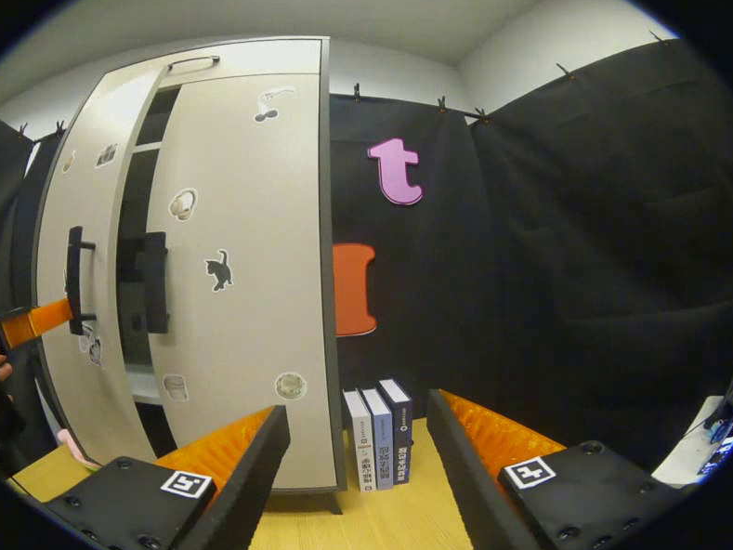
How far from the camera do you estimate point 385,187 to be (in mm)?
982

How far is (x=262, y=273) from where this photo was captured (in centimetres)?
38.5

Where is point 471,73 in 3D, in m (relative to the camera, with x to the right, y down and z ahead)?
(0.728, -1.511, 1.446)

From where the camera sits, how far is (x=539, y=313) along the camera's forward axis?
89.0 cm

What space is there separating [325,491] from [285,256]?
493mm

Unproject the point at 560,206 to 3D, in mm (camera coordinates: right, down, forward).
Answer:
(653, -257, 813)

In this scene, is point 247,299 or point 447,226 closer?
point 247,299

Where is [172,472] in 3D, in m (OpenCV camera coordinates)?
(-0.063, 0.075, 0.060)

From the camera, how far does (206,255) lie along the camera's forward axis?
0.36 metres

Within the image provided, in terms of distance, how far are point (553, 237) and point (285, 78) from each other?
0.92m

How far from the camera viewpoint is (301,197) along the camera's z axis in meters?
0.40

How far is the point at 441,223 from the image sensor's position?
1015mm

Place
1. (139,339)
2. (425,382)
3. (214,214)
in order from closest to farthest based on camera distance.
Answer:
(214,214)
(139,339)
(425,382)

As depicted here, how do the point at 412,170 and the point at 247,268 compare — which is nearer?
the point at 247,268

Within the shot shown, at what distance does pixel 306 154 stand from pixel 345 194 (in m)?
0.55

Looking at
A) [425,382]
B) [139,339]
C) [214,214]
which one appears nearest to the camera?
[214,214]

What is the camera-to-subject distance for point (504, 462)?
0.08m

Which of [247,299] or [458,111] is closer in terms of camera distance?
[247,299]

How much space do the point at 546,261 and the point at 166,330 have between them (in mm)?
1041

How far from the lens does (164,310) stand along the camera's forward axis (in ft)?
1.04

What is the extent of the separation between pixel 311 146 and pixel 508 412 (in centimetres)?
117.3

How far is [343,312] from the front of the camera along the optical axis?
0.94m

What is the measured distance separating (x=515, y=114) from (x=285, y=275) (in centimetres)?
114.0
